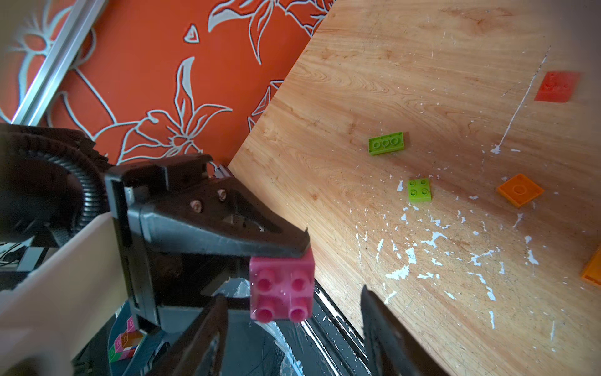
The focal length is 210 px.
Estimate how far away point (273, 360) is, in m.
0.412
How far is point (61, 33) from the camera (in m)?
0.398
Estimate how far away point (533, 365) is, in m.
0.241
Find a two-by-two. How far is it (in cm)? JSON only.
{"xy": [419, 191], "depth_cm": 34.5}
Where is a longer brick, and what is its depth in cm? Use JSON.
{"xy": [387, 143], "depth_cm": 41.1}
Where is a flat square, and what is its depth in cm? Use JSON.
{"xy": [520, 189], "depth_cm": 28.4}
